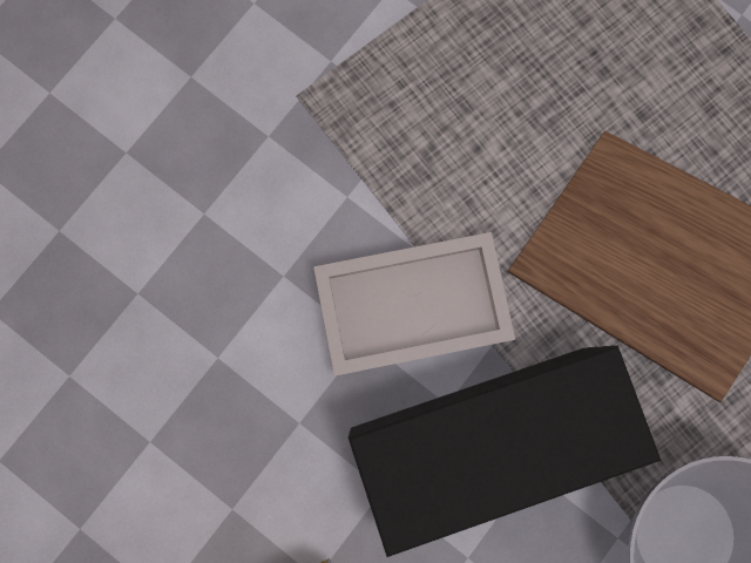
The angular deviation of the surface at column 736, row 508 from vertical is 26°.
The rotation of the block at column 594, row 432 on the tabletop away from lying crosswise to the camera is 19°.
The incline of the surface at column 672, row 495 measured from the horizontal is 0°.
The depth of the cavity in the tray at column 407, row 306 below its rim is 0.008 m.
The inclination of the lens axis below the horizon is 83°.
